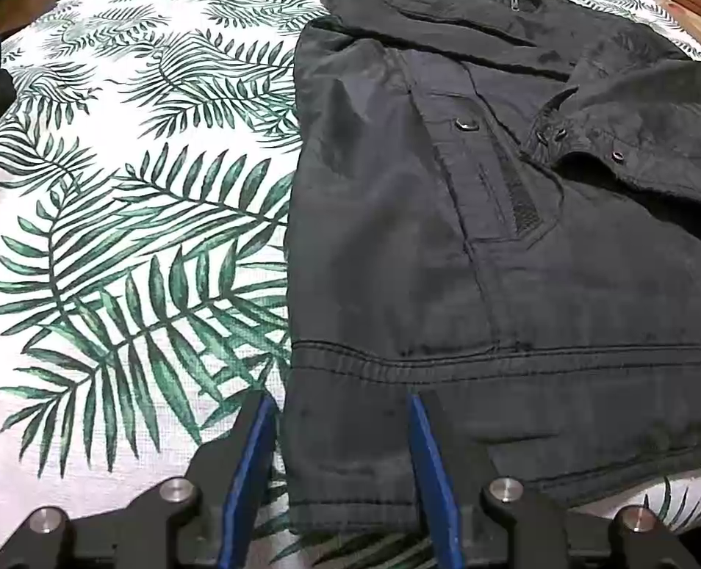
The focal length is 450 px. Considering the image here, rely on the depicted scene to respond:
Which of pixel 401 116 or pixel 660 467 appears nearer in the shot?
pixel 660 467

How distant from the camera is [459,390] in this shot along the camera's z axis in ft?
0.410

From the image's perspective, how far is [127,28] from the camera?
1.293 ft

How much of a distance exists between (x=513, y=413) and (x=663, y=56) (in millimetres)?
554

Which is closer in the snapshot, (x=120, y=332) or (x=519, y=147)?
(x=120, y=332)

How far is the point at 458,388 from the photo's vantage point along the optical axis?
12.5 centimetres

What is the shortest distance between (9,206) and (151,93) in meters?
0.138

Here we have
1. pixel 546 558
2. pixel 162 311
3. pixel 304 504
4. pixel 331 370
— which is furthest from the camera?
pixel 162 311

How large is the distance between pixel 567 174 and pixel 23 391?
9.97 inches

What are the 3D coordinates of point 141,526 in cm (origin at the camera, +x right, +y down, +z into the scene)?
(-3.6, 4.2, 6.4)

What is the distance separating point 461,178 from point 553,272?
0.064 meters

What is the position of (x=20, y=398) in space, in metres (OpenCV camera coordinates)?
(-0.110, 0.038, 0.119)

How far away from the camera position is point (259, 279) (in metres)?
0.153

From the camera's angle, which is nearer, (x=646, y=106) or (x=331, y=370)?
(x=331, y=370)

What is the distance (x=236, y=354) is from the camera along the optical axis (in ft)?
0.434

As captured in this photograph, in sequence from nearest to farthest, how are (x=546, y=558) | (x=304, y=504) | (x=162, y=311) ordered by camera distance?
1. (x=546, y=558)
2. (x=304, y=504)
3. (x=162, y=311)

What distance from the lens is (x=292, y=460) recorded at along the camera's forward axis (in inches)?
4.26

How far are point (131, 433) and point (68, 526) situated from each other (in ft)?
0.182

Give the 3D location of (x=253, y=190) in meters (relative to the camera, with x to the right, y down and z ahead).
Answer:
(-0.043, -0.042, 0.195)

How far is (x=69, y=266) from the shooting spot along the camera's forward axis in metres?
0.159

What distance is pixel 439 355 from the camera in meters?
0.129

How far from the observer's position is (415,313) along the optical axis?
13.6 cm

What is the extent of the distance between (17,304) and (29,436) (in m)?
0.061
